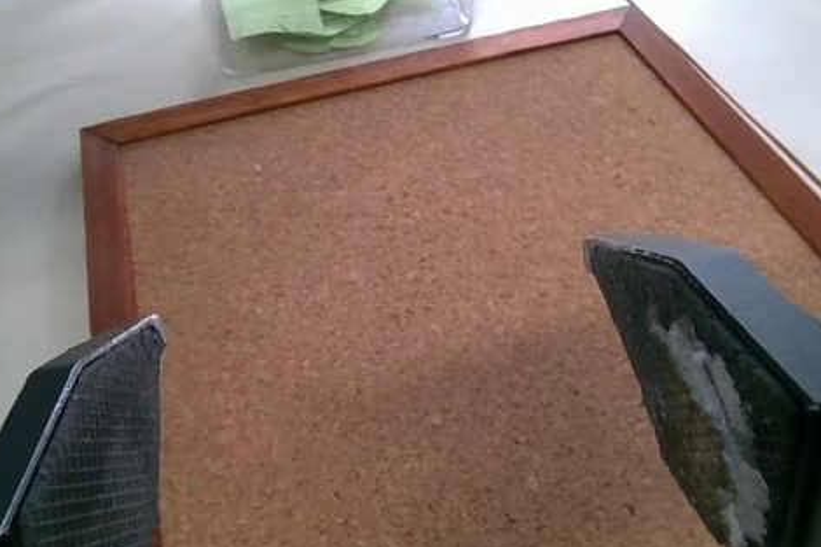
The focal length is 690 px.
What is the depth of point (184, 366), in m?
0.245
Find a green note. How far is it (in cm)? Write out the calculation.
Location: (262, 6)
Edge pixels: (224, 9), (316, 3)
Apparent size = √((316 - 224)² + (9 - 3)²) = 92 px
True size ≈ 4.9 cm
Distance from the camera = focal length · true size / apparent size = 690 · 4.9 / 92 = 36.8 cm
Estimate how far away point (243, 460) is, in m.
0.222
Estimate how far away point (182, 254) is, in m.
0.278
